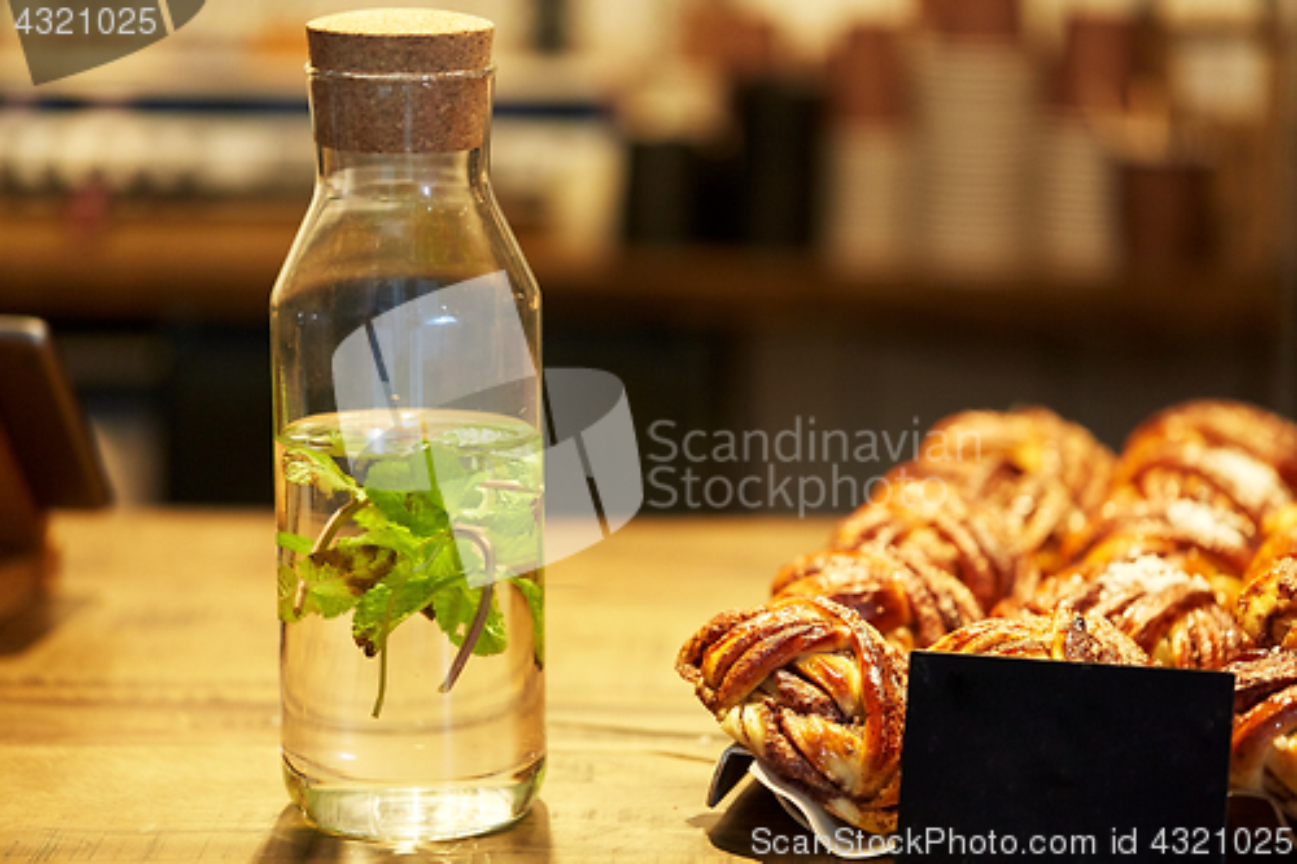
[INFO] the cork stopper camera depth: 75.5 cm
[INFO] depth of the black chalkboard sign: 73.7 cm
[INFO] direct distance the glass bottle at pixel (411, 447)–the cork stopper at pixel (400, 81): 12.2 cm
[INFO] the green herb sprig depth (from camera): 75.7 cm
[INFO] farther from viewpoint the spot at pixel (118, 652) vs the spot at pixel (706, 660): the spot at pixel (118, 652)
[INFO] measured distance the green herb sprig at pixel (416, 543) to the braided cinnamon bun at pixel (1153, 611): 26.0 cm
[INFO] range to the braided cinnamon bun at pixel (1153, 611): 80.0 cm
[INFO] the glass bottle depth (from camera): 76.3 cm
